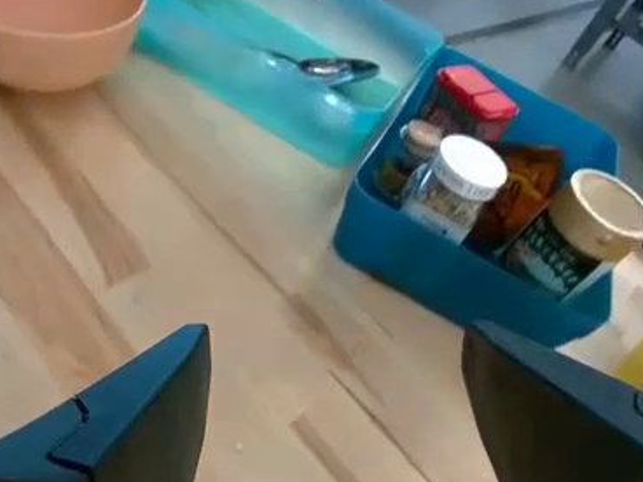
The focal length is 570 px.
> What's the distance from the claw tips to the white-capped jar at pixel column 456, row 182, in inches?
10 inches
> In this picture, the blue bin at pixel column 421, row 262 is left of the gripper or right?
right
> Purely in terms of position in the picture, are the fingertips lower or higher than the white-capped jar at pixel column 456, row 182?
lower
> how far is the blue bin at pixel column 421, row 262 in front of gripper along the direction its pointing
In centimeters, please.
26 centimeters
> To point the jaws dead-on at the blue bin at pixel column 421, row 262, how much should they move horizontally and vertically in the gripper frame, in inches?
right 3 inches / down 3 inches
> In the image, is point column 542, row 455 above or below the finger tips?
below
